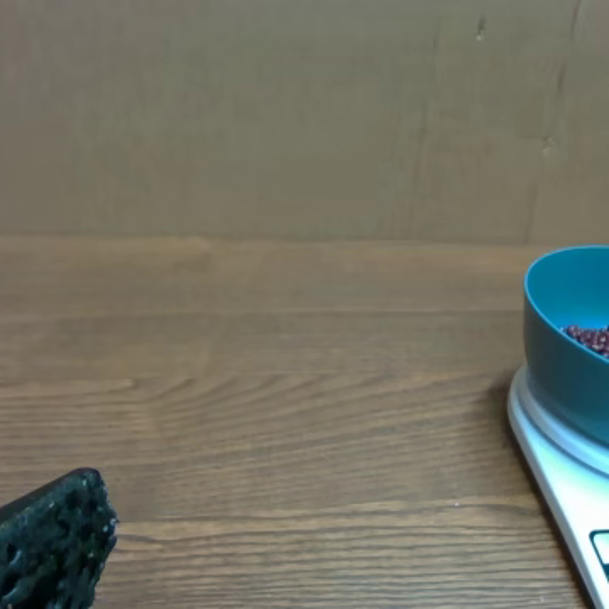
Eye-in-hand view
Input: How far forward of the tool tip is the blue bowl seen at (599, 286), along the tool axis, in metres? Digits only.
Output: 0.294
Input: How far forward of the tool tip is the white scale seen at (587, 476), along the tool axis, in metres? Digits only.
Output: 0.165
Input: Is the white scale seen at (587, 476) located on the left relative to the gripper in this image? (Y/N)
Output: N
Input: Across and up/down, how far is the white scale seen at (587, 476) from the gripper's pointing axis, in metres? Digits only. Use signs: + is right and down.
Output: (0.117, 0.150)
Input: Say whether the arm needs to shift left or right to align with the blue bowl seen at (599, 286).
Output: right
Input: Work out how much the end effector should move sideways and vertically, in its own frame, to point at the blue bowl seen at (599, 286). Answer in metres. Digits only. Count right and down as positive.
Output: (0.159, 0.091)
